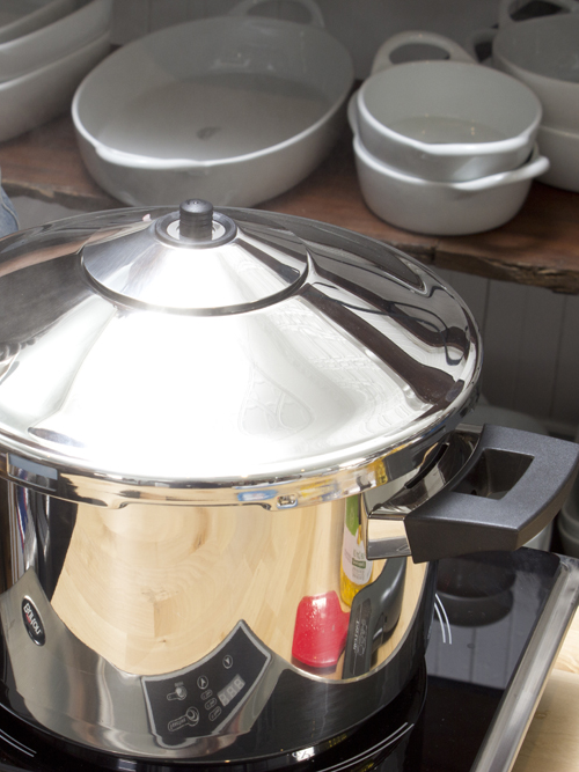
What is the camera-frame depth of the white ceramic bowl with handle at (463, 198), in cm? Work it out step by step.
Opposite edges: (354, 154), (548, 166)
Physical size parallel to the image plane ≈ 22.4 cm
Size in the image = sqrt((548 - 354)^2 + (166 - 154)^2) = 194 px
Focal length ≈ 950 px
Depth = focal length * physical size / size in the image = 950 * 22.4 / 194 = 109.7 cm
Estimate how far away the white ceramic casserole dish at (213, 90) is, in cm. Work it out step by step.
Opposite edges: (71, 102), (345, 102)
Physical size parallel to the image plane ≈ 39.0 cm
Size in the image = 345 - 71 = 274 px
Depth = focal length * physical size / size in the image = 950 * 39.0 / 274 = 135.2 cm
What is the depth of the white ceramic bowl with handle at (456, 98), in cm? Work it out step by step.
Opposite edges: (369, 75), (524, 162)
Physical size parallel to the image plane ≈ 23.2 cm
Size in the image = sqrt((524 - 369)^2 + (162 - 75)^2) = 178 px
Depth = focal length * physical size / size in the image = 950 * 23.2 / 178 = 123.8 cm
